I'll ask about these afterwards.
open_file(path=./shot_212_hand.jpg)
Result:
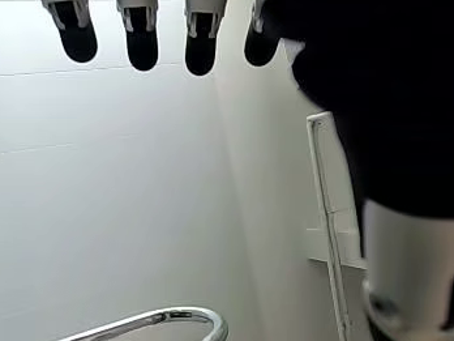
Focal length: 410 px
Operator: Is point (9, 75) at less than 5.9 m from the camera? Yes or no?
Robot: Yes
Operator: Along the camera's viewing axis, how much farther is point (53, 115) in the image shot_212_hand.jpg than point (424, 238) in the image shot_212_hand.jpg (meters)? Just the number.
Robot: 2.700
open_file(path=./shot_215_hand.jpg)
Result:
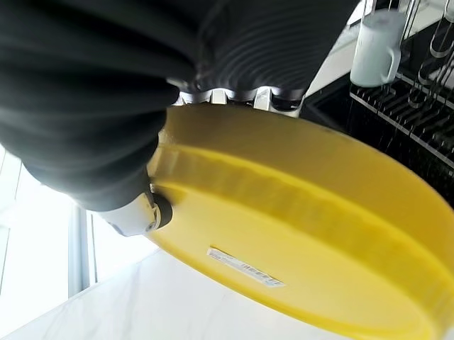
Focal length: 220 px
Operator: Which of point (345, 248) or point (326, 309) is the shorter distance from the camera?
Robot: point (345, 248)
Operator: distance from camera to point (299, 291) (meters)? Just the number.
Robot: 0.174
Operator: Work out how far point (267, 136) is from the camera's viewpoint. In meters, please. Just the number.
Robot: 0.083
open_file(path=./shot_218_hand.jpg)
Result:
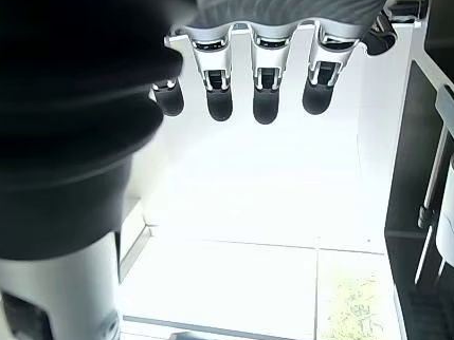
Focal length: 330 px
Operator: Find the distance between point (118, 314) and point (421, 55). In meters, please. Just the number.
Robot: 0.497
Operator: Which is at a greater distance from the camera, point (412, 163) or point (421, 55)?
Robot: point (412, 163)
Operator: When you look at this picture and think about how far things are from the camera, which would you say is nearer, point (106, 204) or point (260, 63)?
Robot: point (106, 204)
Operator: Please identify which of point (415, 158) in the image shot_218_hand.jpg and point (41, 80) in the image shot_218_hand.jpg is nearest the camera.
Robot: point (41, 80) in the image shot_218_hand.jpg
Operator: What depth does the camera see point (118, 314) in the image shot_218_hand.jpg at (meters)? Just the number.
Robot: 0.093
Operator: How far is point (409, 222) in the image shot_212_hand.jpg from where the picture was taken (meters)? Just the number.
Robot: 0.072
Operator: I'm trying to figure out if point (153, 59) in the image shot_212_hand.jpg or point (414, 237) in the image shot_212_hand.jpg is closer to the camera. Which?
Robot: point (414, 237) in the image shot_212_hand.jpg
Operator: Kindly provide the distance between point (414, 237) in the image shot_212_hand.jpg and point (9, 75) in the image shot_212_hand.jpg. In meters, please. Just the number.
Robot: 3.091
